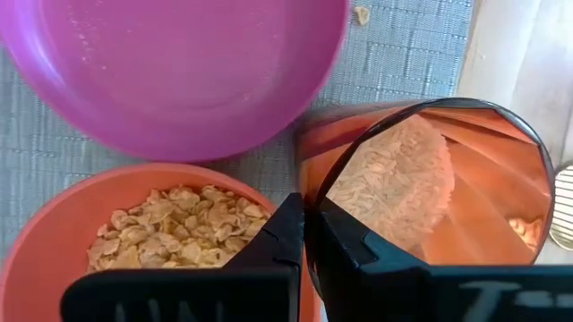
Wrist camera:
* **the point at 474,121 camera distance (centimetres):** 10.7
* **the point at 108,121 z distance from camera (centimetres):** 17.6
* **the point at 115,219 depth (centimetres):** 17.7
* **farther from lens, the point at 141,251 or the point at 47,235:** point at 141,251
